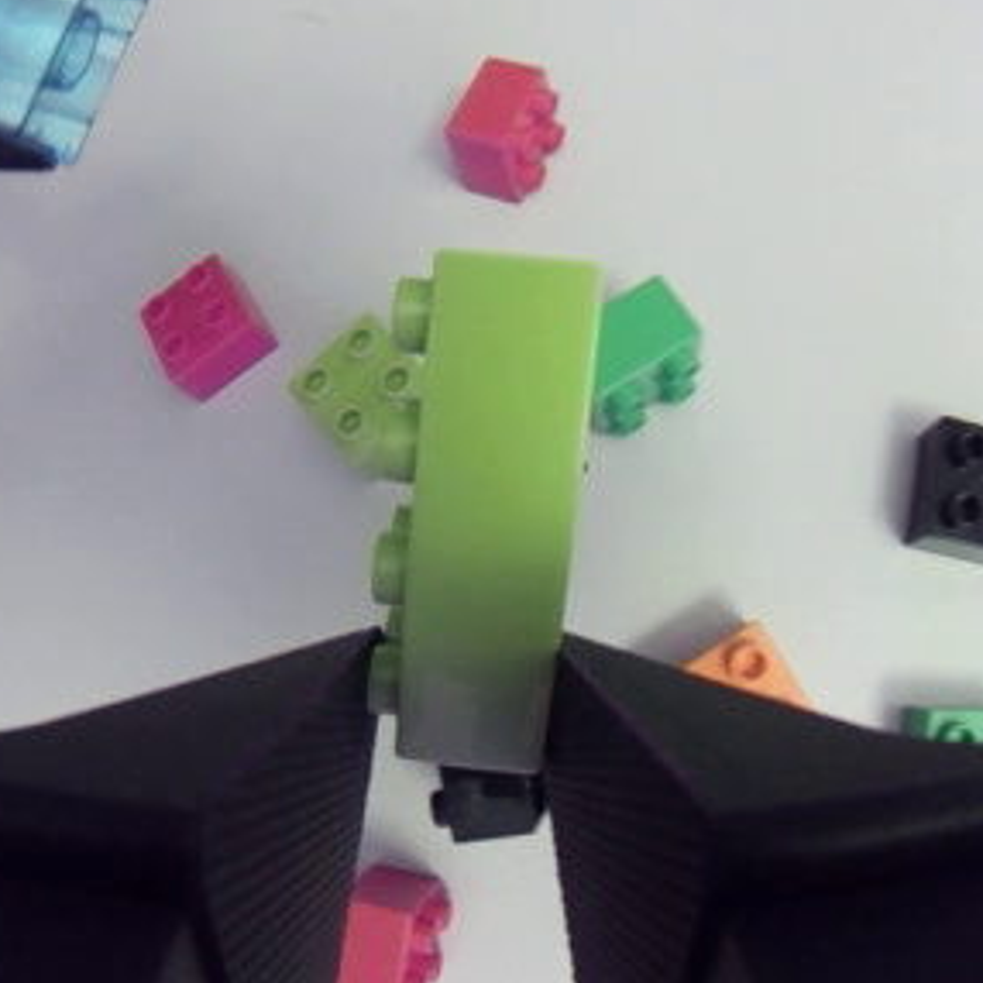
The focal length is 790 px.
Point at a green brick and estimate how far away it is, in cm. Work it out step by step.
Location: (647, 328)
Edge pixels: (641, 423), (655, 276)
Apparent size = √((655 - 641)² + (423 - 276)²) = 148 px
Physical size ≈ 3.7 cm
Distance from the camera = focal length · physical size / apparent size = 790 · 3.7 / 148 = 19.8 cm
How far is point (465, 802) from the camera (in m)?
0.16
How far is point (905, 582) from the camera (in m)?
0.18
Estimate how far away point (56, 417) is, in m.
0.25
